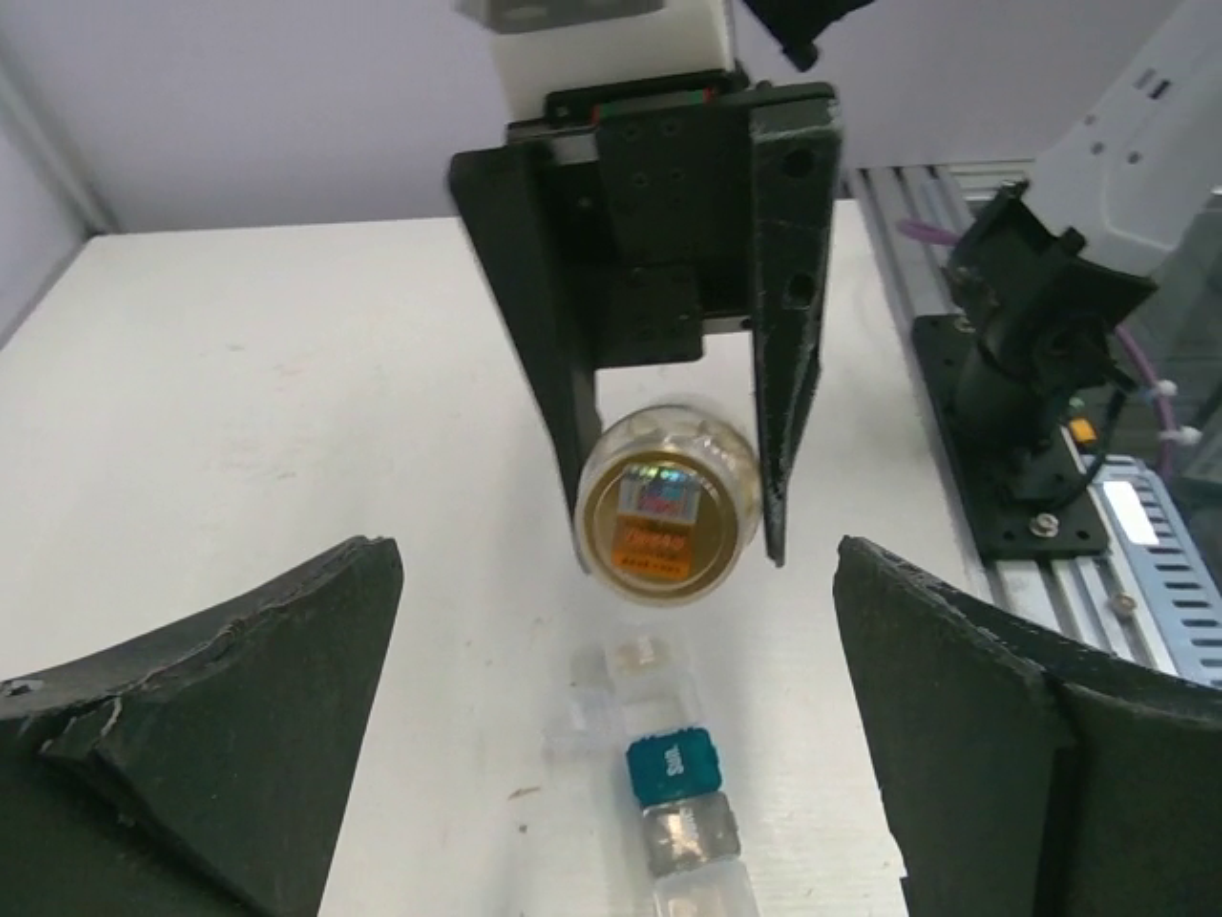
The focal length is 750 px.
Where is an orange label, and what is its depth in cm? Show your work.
Location: (652, 549)
Edge pixels: (613, 543), (689, 554)
Span in pixels = √((689 − 613)² + (554 − 543)²) = 77 px
True span ≈ 1.8 cm
Distance from the camera = focal length × true span ÷ span in pixels = 750 × 1.8 ÷ 77 = 17.5 cm
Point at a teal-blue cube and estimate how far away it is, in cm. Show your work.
Location: (673, 765)
Edge pixels: (630, 776), (717, 756)
Span in pixels = √((717 − 630)² + (776 − 756)²) = 89 px
True span ≈ 4.0 cm
Distance from the camera = focal length × true span ÷ span in pixels = 750 × 4.0 ÷ 89 = 33.7 cm
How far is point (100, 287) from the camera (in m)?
0.640
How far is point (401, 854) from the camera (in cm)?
34.2
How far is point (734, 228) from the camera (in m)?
0.213
